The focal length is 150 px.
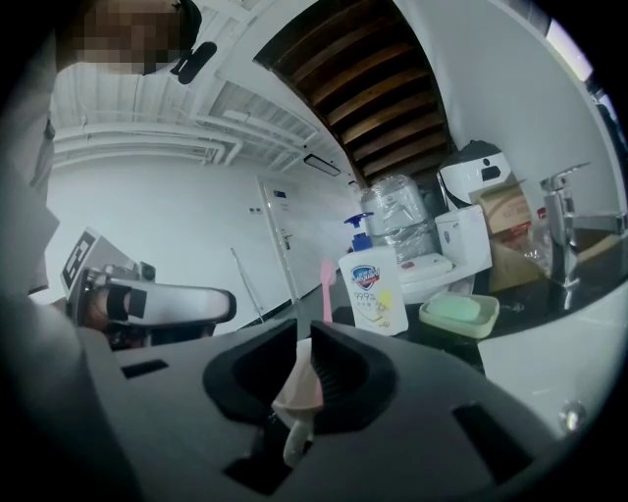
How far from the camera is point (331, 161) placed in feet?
10.224

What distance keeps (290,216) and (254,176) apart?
2.854ft

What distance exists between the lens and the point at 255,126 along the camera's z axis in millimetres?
1504

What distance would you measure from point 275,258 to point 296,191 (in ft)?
4.712

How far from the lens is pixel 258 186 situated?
213.4cm

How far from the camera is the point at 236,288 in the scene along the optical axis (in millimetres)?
1584

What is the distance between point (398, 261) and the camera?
106.8 cm

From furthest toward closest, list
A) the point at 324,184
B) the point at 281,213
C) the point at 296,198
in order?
1. the point at 324,184
2. the point at 296,198
3. the point at 281,213

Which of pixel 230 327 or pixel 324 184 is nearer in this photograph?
pixel 230 327

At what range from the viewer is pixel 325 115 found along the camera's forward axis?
4.173 feet

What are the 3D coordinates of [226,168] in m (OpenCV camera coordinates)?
(-1.173, -1.151, 1.769)

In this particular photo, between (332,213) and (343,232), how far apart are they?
605 mm

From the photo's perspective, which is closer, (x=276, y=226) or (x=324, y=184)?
(x=276, y=226)

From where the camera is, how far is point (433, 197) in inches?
53.25

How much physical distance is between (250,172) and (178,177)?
3.506 feet

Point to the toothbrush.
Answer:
(325, 285)

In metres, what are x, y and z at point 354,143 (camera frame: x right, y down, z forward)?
(0.527, -1.261, 1.499)

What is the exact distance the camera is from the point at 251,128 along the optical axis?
1.442 m
